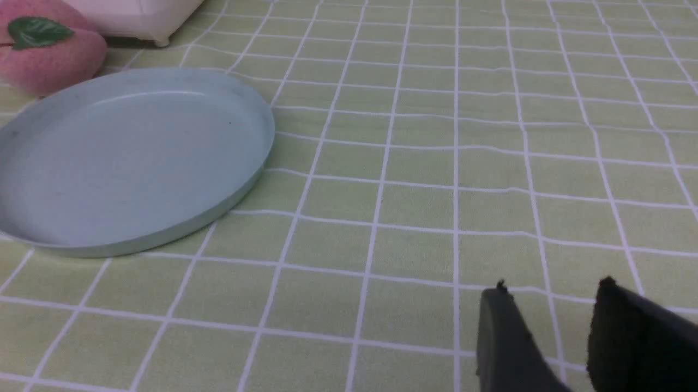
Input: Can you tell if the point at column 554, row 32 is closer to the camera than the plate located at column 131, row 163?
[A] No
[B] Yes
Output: A
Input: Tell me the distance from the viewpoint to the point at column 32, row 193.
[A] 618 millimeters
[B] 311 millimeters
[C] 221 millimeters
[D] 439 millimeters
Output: B
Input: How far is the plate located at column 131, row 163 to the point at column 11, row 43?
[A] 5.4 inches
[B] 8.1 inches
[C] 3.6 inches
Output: A
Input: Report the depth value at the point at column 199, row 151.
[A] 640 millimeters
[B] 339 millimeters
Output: B
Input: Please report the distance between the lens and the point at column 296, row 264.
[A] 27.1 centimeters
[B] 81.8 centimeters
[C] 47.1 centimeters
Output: A
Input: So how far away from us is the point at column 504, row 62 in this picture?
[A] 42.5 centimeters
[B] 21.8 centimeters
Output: A
